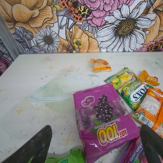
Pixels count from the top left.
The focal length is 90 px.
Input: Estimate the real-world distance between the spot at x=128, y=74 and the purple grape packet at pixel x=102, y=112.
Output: ~21.7 centimeters
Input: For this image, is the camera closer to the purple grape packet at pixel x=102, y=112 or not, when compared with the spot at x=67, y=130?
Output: yes
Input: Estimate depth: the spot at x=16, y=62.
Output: It's 52.3 centimeters away.
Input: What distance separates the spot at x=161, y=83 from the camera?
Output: I'd estimate 35.1 centimeters.
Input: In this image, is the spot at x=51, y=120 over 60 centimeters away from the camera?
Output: no
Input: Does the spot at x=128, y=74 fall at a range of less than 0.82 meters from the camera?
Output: yes
